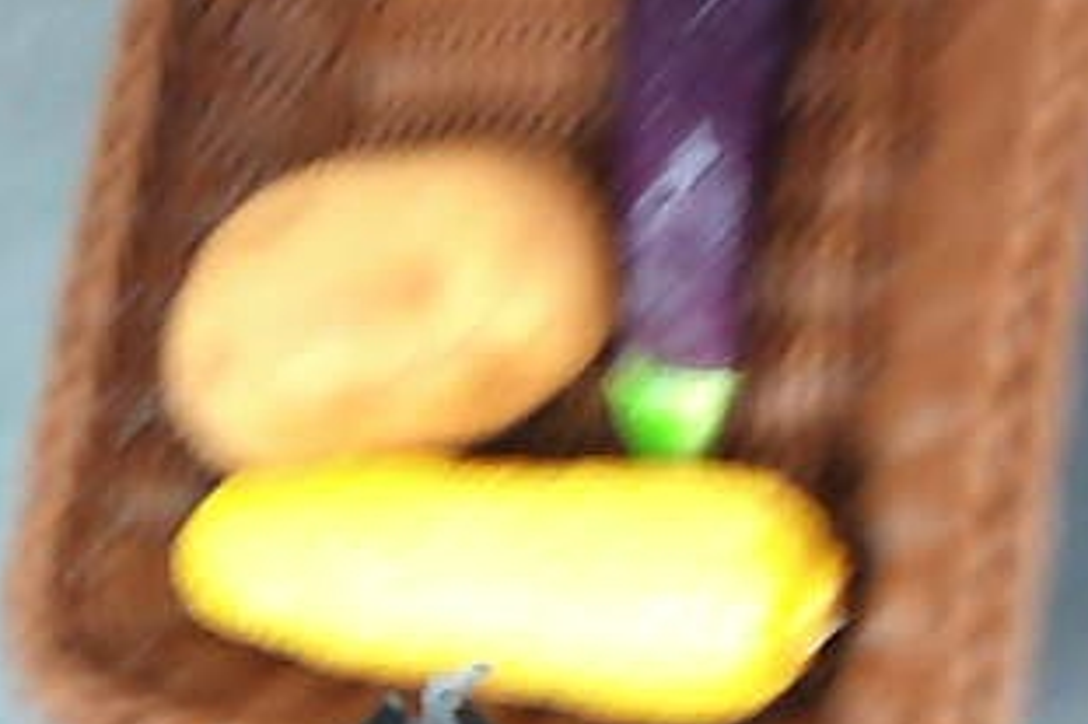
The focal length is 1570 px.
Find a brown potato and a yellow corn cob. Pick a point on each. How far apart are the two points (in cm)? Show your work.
Brown potato: at (404, 295), depth: about 29.4 cm
Yellow corn cob: at (645, 596), depth: about 29.0 cm
Gap in the image plane: about 7.1 cm
Depth gap = 29.4 - 29.0 = 0.4 cm
Distance = sqrt(gap in the image plane^2 + depth gap^2) = sqrt(7.1^2 + 0.4^2) = 7.1 cm
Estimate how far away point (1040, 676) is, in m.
0.314
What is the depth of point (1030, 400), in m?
0.259
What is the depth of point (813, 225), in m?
0.336
